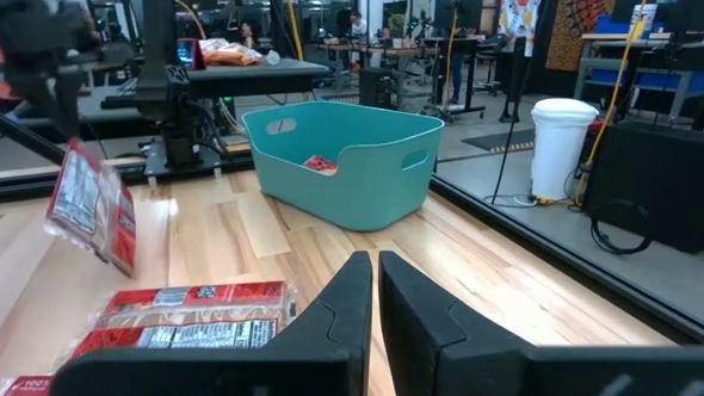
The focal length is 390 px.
Looking at this photo, would you say point x=631, y=75 is nearer to the camera than point x=673, y=143? Reply YES or NO. -> NO.
Report the depth value at point x=254, y=330. -> 0.32 metres.
Given 1.7 metres, is point x=542, y=196 nearer the camera than that? Reply YES or NO. -> NO.
Find the distance between point x=446, y=366 and the camera. -> 0.06 metres.
Which is nearer to the camera, would you say: point x=668, y=131 or point x=214, y=214? -> Point x=214, y=214.
